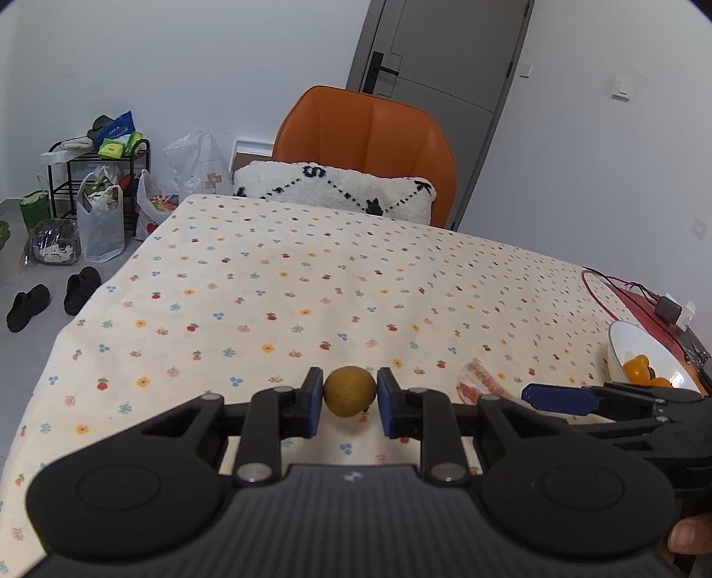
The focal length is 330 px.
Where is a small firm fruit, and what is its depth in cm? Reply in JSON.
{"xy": [349, 388], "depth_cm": 14.2}
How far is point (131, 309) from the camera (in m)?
0.194
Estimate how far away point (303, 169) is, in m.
0.657
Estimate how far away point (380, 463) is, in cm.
15.6
